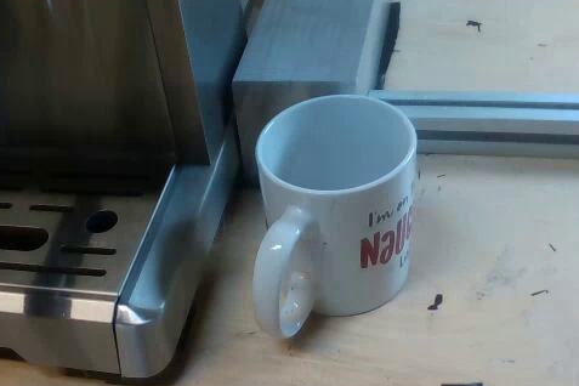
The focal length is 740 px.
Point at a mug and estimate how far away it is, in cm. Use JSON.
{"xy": [338, 155], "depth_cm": 42.4}
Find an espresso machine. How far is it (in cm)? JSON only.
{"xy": [40, 225], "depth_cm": 43.3}
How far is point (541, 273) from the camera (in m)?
0.423
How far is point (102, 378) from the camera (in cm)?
42.3
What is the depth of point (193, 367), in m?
0.418
